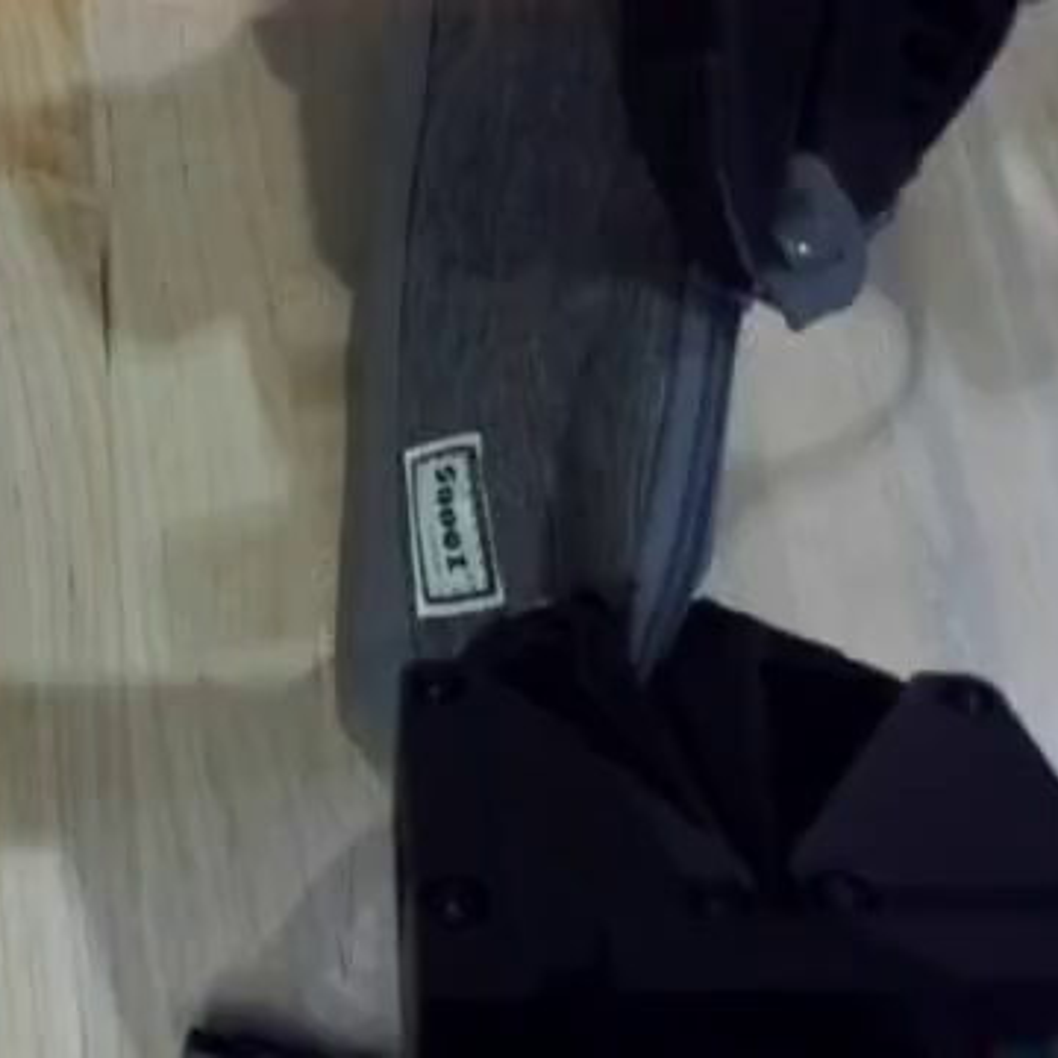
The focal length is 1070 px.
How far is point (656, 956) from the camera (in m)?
0.090
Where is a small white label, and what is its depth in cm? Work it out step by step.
Position in the image: (448, 524)
Edge pixels: (435, 438), (461, 615)
Apparent size = sqrt((461 - 435)^2 + (615 - 438)^2) = 179 px
True size: about 3.9 cm
Depth = focal length * true size / apparent size = 1070 * 3.9 / 179 = 23.3 cm
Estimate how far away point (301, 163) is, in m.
0.288
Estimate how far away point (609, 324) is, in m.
0.210
